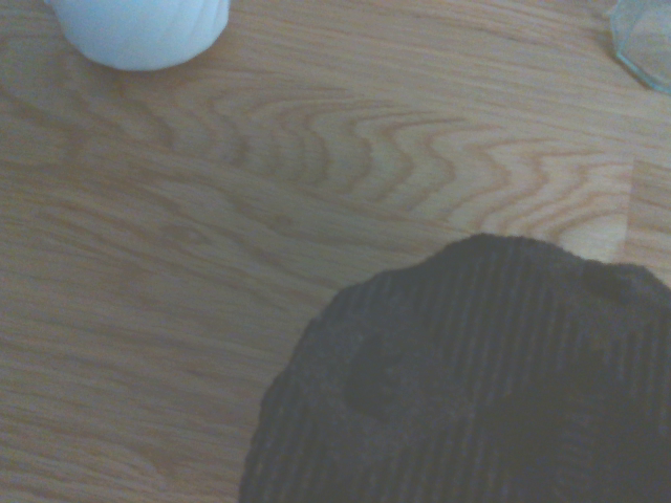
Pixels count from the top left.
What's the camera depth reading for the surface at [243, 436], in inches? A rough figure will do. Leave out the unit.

7

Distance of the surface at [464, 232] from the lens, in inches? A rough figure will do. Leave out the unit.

9

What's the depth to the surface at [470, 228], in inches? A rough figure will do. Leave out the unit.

9

